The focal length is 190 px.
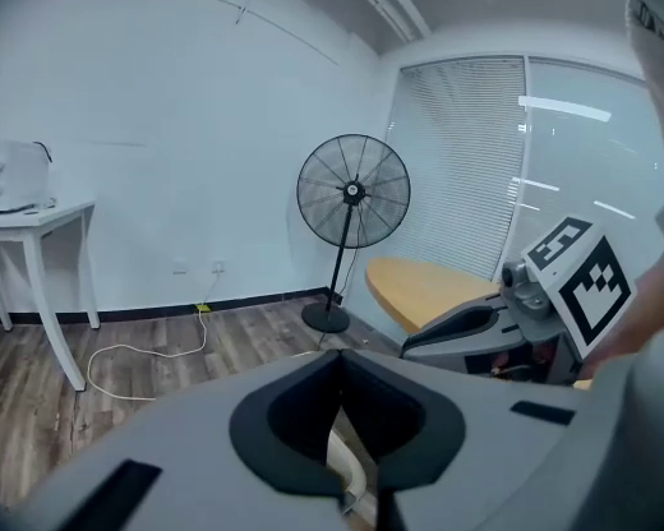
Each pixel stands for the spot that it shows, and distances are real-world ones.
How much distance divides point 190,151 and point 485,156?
188.9cm

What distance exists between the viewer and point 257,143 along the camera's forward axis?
1.15 m

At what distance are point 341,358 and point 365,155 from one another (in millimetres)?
1427

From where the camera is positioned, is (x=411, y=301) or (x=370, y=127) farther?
(x=370, y=127)

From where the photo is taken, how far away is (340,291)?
204.2 cm

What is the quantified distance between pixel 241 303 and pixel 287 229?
2.398ft

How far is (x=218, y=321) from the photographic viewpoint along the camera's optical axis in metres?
1.30

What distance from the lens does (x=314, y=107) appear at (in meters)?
1.28

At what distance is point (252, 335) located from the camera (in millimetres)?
1272

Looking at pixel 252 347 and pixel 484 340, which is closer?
pixel 484 340

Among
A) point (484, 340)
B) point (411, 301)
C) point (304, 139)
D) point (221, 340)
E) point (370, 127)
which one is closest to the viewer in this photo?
point (484, 340)

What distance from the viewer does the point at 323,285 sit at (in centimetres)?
209.3

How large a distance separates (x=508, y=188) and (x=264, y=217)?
5.615ft

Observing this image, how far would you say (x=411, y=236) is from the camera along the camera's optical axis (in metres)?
1.44

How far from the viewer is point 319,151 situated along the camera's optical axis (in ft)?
4.06

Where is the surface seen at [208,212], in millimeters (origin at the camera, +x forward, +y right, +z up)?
(1133, -816, 344)

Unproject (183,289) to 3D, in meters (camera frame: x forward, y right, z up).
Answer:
(1.175, -1.047, -0.173)

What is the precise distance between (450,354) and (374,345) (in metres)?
1.49

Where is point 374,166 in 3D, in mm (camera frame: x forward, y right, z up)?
(1252, 300, 704)

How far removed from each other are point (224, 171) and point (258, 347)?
1173 millimetres

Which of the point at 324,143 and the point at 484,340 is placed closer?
the point at 484,340

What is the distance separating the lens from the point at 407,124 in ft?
4.40

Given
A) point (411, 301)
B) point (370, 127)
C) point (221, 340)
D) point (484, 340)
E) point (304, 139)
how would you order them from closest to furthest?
point (484, 340) → point (411, 301) → point (221, 340) → point (304, 139) → point (370, 127)
